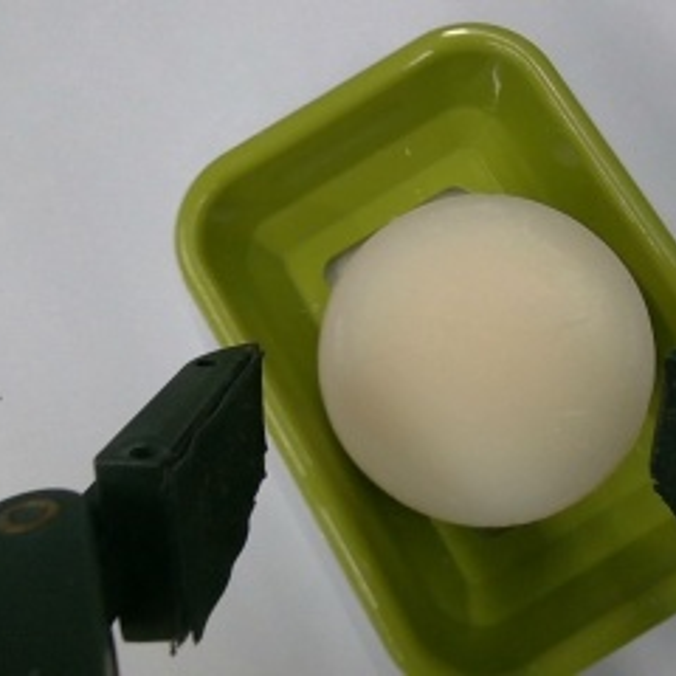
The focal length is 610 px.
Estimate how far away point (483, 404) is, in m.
0.108
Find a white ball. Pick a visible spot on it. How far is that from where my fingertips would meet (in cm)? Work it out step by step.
Where the fingertips would meet: at (446, 384), depth ≈ 11.2 cm
White ball: at (485, 353), depth ≈ 10.9 cm
Forward = object depth - fingertip depth = 10.9 - 11.2 = -0.3 cm
Right of the fingertips ≈ 0.7 cm
Down from the fingertips ≈ -0.6 cm
Straight-line distance = √(forward² + right² + down²) = √((-0.3)² + 0.7² + (-0.6)²) = 1.0 cm
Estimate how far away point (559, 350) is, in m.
0.107
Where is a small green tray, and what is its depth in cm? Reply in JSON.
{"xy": [522, 598], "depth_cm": 13.2}
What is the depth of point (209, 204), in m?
0.131
